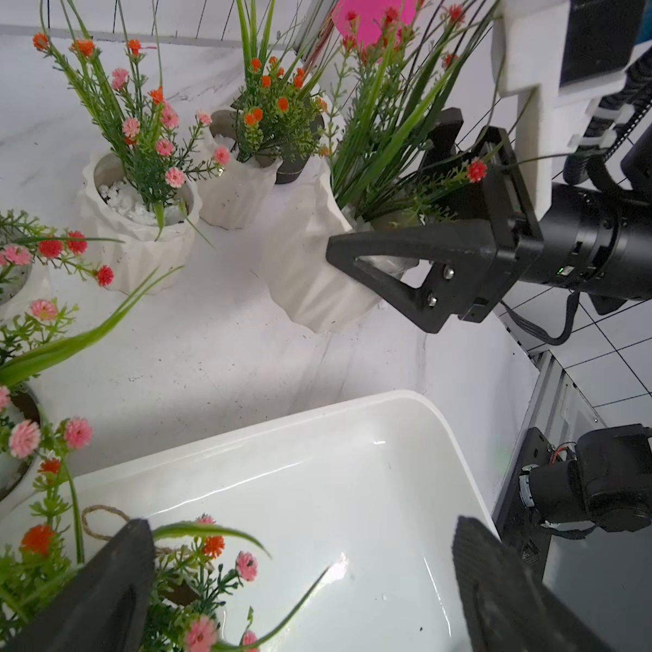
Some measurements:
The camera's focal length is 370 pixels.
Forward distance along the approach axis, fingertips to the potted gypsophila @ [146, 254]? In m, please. 0.210
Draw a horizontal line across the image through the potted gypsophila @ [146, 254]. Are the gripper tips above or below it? below
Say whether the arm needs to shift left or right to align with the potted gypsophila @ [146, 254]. left
